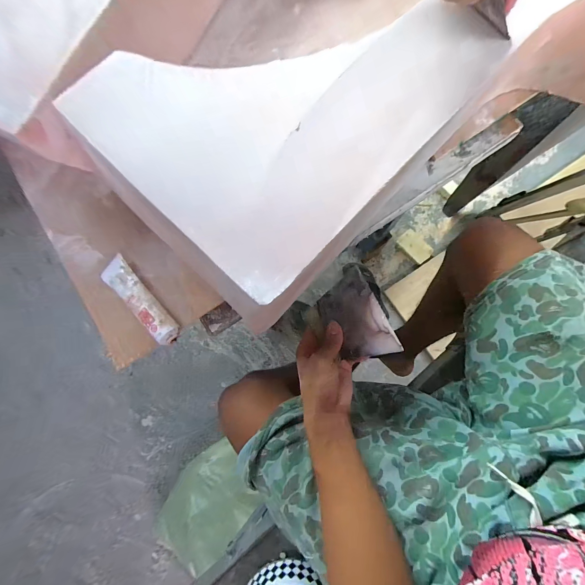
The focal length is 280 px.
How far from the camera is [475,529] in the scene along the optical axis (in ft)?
0.962

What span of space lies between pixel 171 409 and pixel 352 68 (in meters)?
1.226

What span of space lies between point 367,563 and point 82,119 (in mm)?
579

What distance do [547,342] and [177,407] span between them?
118.5 centimetres

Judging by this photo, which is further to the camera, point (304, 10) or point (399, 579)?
point (304, 10)

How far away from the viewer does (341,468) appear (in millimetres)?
325

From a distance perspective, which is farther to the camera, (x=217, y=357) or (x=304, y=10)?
(x=217, y=357)

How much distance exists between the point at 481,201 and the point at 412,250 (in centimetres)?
36.4

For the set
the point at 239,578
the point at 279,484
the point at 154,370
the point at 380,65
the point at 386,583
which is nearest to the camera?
the point at 386,583

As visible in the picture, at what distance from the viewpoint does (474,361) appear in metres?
0.409

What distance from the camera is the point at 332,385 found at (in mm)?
347

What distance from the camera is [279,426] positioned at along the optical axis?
0.393 meters

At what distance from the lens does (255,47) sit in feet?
1.621

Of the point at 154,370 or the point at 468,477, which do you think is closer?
the point at 468,477

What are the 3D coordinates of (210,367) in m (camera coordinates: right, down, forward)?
(-0.348, 0.318, 1.182)

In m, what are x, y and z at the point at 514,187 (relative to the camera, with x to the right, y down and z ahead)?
(0.926, -0.437, 1.164)

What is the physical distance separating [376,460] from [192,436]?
99.0 cm

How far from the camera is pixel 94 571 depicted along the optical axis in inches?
47.27

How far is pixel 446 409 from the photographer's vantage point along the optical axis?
42.4 cm

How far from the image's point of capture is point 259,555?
0.442m

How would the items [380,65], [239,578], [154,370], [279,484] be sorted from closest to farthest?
[380,65]
[279,484]
[239,578]
[154,370]

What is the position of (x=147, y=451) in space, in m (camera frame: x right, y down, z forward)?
(-0.605, 0.662, 1.163)

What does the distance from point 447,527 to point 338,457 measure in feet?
0.472
